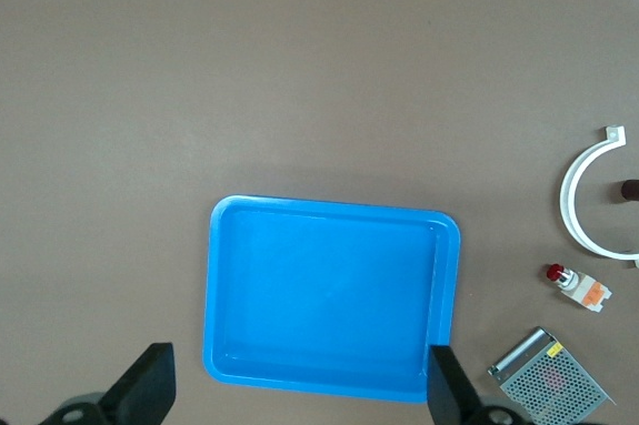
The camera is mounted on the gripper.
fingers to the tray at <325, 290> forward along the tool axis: 42.9 cm
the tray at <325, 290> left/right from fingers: 0.5 cm right
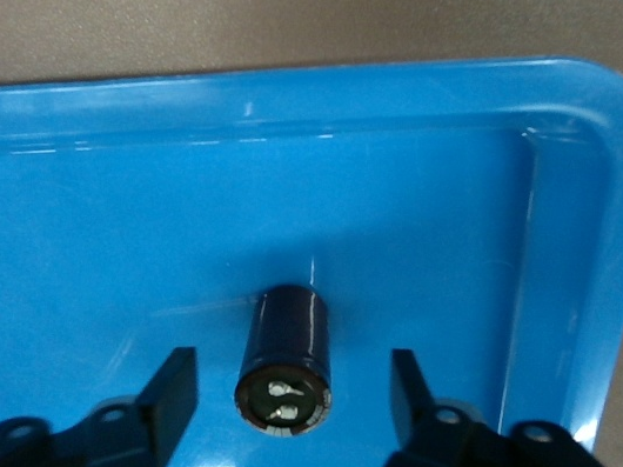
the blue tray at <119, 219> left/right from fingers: 6.1 cm left
